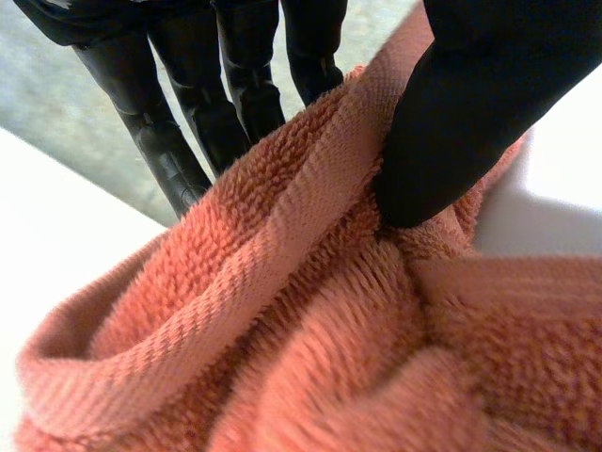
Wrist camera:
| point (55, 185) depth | 0.397 m. |
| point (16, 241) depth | 0.326 m. |
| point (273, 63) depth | 0.456 m. |
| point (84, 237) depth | 0.366 m. |
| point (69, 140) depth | 0.441 m. |
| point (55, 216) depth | 0.363 m. |
